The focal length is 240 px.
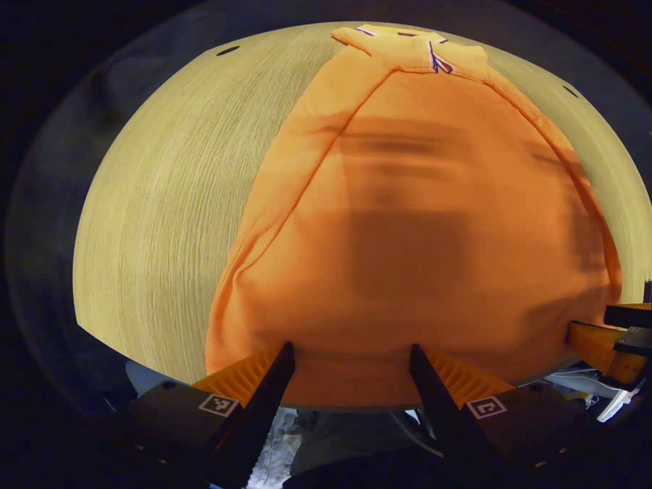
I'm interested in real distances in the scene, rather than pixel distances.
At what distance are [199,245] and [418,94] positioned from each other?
0.257 metres

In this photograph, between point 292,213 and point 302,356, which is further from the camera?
point 292,213

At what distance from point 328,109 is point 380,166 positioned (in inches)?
3.45

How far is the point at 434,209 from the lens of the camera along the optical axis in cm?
14.4

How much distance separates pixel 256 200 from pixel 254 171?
3.3 centimetres

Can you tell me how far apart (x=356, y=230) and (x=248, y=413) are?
0.131 meters

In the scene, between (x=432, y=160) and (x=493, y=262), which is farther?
(x=432, y=160)

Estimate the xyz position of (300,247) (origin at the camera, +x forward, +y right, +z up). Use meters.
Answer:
(0.149, -0.017, -0.002)

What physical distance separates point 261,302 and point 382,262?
0.276 ft

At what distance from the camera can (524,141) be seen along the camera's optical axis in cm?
14.5

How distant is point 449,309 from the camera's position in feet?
0.418

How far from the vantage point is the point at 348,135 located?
6.57 inches

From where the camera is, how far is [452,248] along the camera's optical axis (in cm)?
13.6

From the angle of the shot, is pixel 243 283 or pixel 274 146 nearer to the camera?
pixel 243 283

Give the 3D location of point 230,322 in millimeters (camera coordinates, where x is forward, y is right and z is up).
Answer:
(144, -69, -61)

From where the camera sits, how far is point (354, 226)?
0.148m

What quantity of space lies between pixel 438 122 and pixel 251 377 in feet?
0.836

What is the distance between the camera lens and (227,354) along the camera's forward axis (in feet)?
0.456

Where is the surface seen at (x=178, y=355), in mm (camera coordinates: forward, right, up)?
(150, -135, -106)

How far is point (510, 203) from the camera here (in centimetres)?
13.5

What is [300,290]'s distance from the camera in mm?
142
